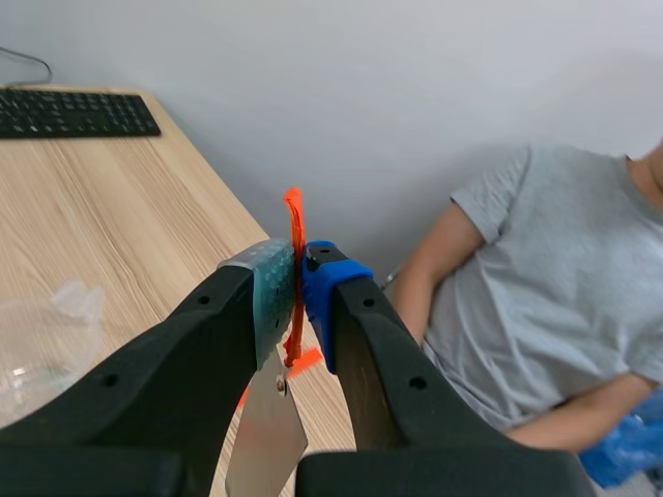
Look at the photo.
Q1. I'd like to know how much farther the surface at column 346, row 166 is than the surface at column 608, row 371 from where the camera is.
A. 218 mm
B. 334 mm
C. 143 mm
D. 510 mm
A1. A.

Q2. The surface at column 205, row 71 to the surface at column 624, row 414, how far?
A. 1706 mm
B. 4645 mm
C. 1034 mm
D. 2815 mm
A2. C.

Q3. what is distance of the surface at column 168, row 383 to the camera
A. 11 mm
B. 68 mm
C. 21 mm
D. 38 mm
A3. B.

Q4. What's the distance to the surface at column 624, row 414 from the camera position?
A. 1222 mm
B. 741 mm
A4. B.

Q5. Compare the surface at column 205, row 71 with the surface at column 359, row 231: which one is closer to the camera?
A. the surface at column 359, row 231
B. the surface at column 205, row 71
A5. B.

